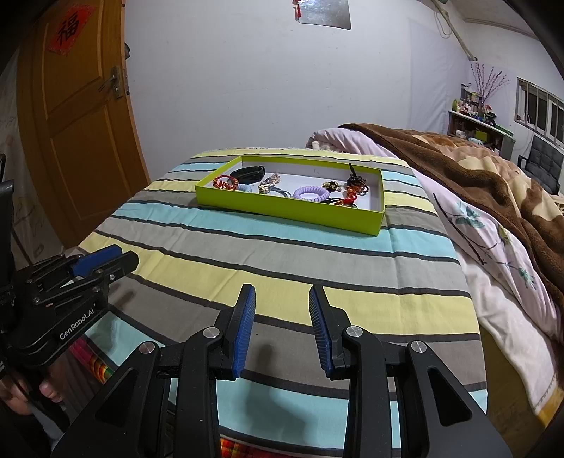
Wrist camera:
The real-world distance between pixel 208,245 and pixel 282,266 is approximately 0.099 m.
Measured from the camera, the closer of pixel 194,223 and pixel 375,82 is pixel 194,223.
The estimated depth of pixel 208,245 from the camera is 0.259 m.
